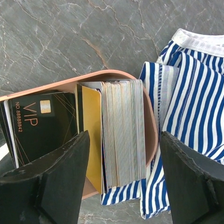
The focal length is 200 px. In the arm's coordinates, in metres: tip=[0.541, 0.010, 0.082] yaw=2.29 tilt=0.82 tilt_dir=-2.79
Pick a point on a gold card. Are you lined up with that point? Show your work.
Gold card: at (91, 123)
Spot straight below the gripper: (119, 132)
Error right in the image ≈ -0.020 m
Error up in the image ≈ 0.006 m
Image right, in the arm's axes = (cos(yaw), sin(yaw)) = (cos(2.29), sin(2.29)) = (-0.659, 0.752)
Image up, in the arm's axes = (-sin(yaw), cos(yaw)) = (-0.752, -0.659)
Move = error right * image right + error up * image up = -0.020 * (-0.659, 0.752) + 0.006 * (-0.752, -0.659) = (0.009, -0.019) m
New position = tip + move = (0.541, 0.010) + (0.009, -0.019) = (0.550, -0.009) m
Length of the move = sqrt(0.009^2 + (-0.019)^2) = 0.021 m
Lined up (within 0.02 m)? 0.021 >= 0.02, so no
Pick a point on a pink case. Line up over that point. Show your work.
Pink case: at (116, 73)
Spot straight below the gripper: (119, 132)
Error right in the image ≈ 0.002 m
Error up in the image ≈ 0.046 m
Image right, in the arm's axes = (cos(yaw), sin(yaw)) = (cos(2.29), sin(2.29)) = (-0.659, 0.752)
Image up, in the arm's axes = (-sin(yaw), cos(yaw)) = (-0.752, -0.659)
Move = error right * image right + error up * image up = 0.002 * (-0.659, 0.752) + 0.046 * (-0.752, -0.659) = (-0.036, -0.029) m
New position = tip + move = (0.541, 0.010) + (-0.036, -0.029) = (0.505, -0.019) m
Length of the move = sqrt((-0.036)^2 + (-0.029)^2) = 0.046 m
Lined up to begin with (within 0.02 m)? 0.046 >= 0.02, so no
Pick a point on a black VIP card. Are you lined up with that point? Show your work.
Black VIP card: at (39, 123)
Spot straight below the gripper: (119, 132)
Error right in the image ≈ -0.060 m
Error up in the image ≈ 0.005 m
Image right, in the arm's axes = (cos(yaw), sin(yaw)) = (cos(2.29), sin(2.29)) = (-0.659, 0.752)
Image up, in the arm's axes = (-sin(yaw), cos(yaw)) = (-0.752, -0.659)
Move = error right * image right + error up * image up = -0.060 * (-0.659, 0.752) + 0.005 * (-0.752, -0.659) = (0.036, -0.048) m
New position = tip + move = (0.541, 0.010) + (0.036, -0.048) = (0.577, -0.038) m
Length of the move = sqrt(0.036^2 + (-0.048)^2) = 0.060 m
Lined up (within 0.02 m)? 0.060 >= 0.02, so no
